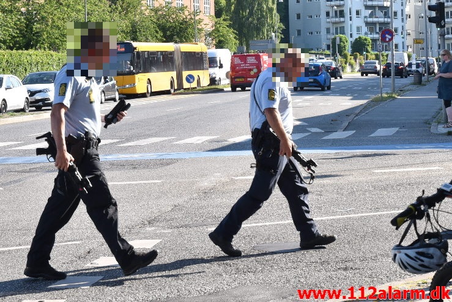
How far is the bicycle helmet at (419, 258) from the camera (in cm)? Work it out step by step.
Edge pixels: (391, 256), (447, 250)
Actual span ≈ 28.8 cm
Span in pixels = √((447 - 391)² + (256 - 250)²) = 56 px
Focal length ≈ 830 px
Depth = focal length × actual span / span in pixels = 830 × 28.8 / 56 = 426.9 cm
